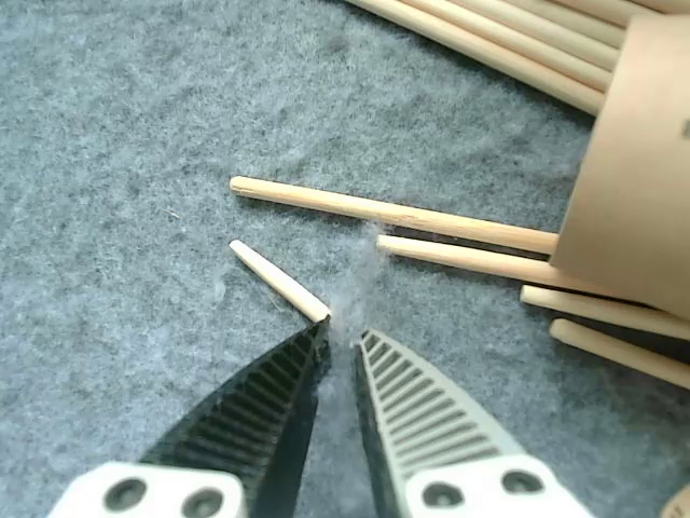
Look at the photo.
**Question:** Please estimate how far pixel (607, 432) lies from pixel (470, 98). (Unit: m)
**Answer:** About 0.097 m apart.

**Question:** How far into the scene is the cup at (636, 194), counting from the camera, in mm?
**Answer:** The depth is 83 mm.

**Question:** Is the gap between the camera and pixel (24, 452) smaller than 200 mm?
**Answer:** Yes

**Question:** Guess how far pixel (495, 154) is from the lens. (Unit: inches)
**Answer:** 5.5 in, roughly.

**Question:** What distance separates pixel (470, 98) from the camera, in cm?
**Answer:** Looks like 14.1 cm.

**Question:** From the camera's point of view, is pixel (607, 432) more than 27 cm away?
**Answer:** No

